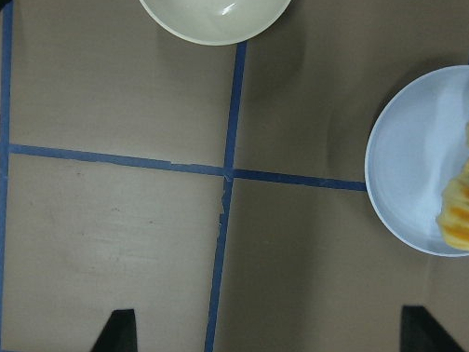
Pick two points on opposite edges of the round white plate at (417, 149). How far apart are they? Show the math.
Real span ≈ 19.2 cm
Edge pixels: (406, 243), (466, 65)
Span in pixels = sqrt((466 - 406)^2 + (243 - 65)^2) = 188 px
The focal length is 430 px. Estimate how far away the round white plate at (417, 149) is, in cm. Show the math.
Distance = focal length * real span / span in pixels = 430 * 19.2 / 188 = 43.9 cm
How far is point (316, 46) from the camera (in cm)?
45.1
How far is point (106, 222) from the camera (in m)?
0.473
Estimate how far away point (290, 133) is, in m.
0.464
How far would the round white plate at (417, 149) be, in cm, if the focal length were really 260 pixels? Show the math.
Distance = focal length * real span / span in pixels = 260 * 19.2 / 188 = 26.6 cm
